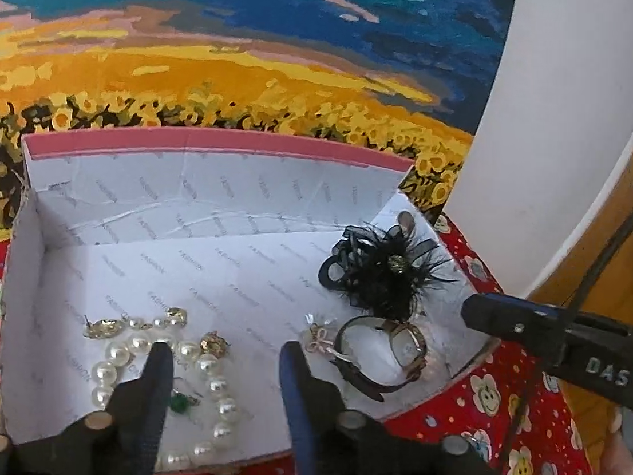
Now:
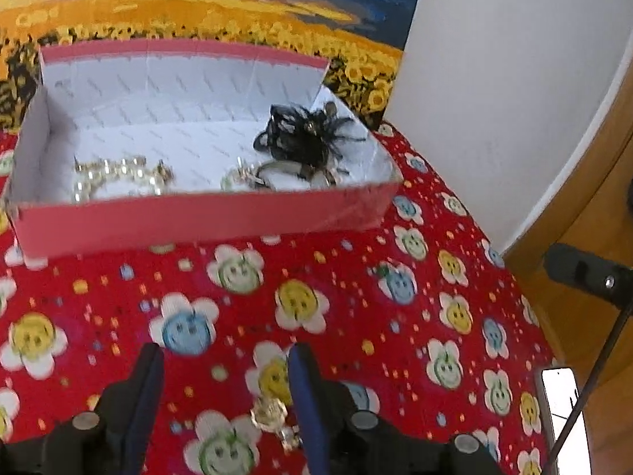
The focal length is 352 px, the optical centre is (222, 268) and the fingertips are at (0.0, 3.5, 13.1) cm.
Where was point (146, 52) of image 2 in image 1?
[184, 148]
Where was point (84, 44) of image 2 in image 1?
[92, 131]
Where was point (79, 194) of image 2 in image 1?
[101, 387]
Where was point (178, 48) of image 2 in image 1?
[229, 144]
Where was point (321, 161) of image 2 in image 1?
[407, 313]
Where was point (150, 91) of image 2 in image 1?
[185, 198]
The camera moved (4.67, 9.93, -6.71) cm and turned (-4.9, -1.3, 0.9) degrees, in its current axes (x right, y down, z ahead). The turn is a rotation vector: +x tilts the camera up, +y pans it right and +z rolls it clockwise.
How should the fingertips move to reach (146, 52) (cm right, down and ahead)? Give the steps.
In image 1: (184, 148)
Lens distortion: too large to triangulate
Depth: about 25.8 cm
Right of the camera: about -6.6 cm
Down from the camera: about -18.6 cm
From the fingertips = (right, down, depth) - fingertips = (-6.6, -18.6, 25.8) - (0.0, 3.5, 13.1) = (-6.6, -22.1, 12.7) cm
If I closed now, would that point be between the fingertips? no
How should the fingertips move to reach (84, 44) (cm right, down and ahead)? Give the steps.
In image 1: (92, 131)
Lens distortion: too large to triangulate
Depth: about 23.3 cm
Right of the camera: about -11.5 cm
Down from the camera: about -18.6 cm
From the fingertips = (right, down, depth) - fingertips = (-11.5, -18.6, 23.3) - (0.0, 3.5, 13.1) = (-11.5, -22.1, 10.2) cm
If I closed now, would that point be between the fingertips? no
